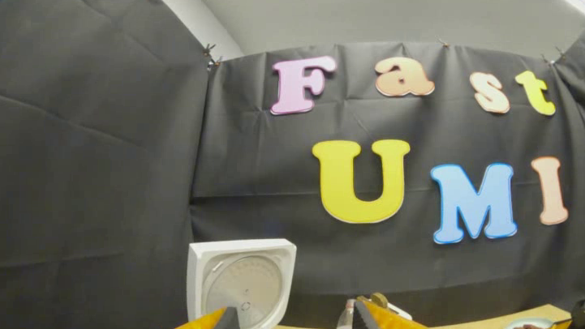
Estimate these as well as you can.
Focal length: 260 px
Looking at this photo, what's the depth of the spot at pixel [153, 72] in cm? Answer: About 85.6 centimetres
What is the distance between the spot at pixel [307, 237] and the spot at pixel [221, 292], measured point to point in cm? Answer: About 48.8 centimetres
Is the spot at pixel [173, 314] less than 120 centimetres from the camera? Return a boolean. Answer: True
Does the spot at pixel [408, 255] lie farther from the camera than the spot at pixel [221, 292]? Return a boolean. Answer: True
